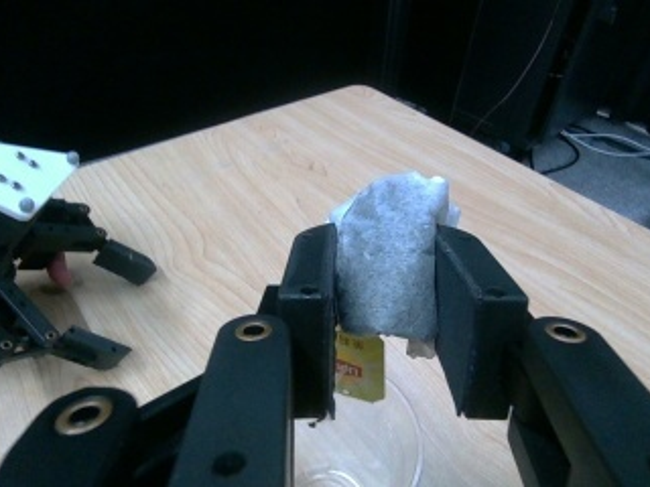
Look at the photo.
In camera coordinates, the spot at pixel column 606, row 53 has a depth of one hundred fifty-two centimetres.
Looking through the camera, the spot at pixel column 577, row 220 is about forty-three centimetres away.
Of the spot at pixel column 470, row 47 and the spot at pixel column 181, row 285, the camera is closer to the spot at pixel column 181, row 285.
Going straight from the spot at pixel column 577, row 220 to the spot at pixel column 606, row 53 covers one hundred forty-seven centimetres.
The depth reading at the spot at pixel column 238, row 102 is one hundred nine centimetres.
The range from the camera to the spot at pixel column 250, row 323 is seven centimetres.
